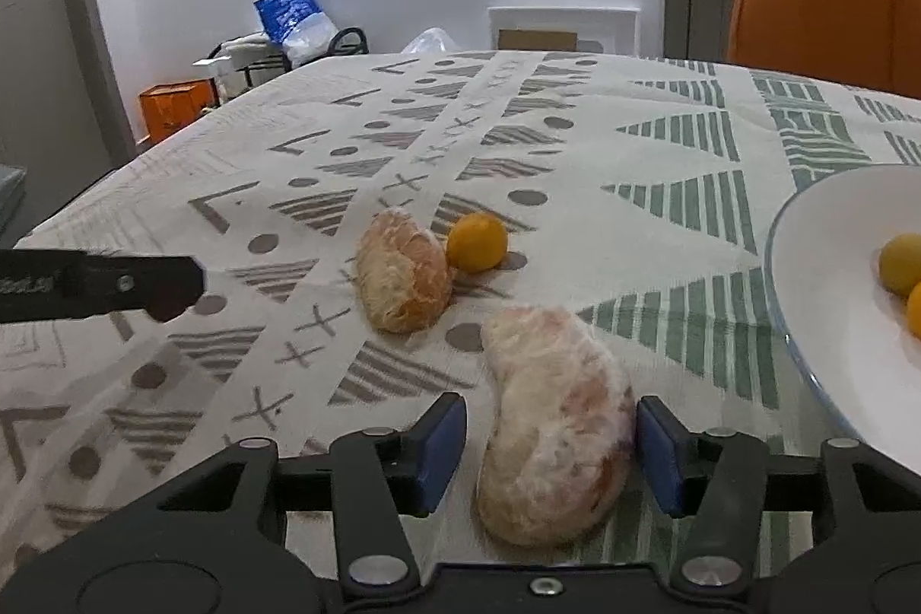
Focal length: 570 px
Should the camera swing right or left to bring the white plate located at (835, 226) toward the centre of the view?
Right
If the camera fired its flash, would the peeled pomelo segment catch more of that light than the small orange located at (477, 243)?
Yes
